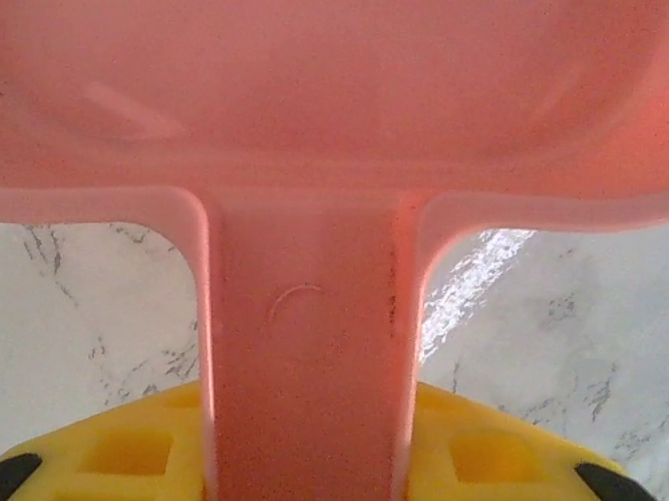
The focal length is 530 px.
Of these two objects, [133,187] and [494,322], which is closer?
[133,187]

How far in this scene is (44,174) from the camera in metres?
0.073

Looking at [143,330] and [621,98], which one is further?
[143,330]

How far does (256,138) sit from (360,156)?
0.75 inches

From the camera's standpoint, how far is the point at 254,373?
2.37 inches

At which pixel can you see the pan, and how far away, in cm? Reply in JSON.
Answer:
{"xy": [305, 71], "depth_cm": 9.2}

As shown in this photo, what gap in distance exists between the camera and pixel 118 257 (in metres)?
0.113

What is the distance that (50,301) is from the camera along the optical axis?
11.5cm

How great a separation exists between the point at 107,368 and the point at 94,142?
5.9cm

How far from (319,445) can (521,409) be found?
9.1cm

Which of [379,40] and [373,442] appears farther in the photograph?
[379,40]

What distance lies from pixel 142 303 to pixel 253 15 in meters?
0.067

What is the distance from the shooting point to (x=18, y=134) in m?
0.082

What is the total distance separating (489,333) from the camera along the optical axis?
12.8cm

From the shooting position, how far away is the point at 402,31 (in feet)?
0.301

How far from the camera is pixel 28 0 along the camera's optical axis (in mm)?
85

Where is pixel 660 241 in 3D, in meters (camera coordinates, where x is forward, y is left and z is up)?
(0.123, -0.074, 0.002)

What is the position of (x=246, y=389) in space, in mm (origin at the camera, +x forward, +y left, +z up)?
(61, 10, -16)
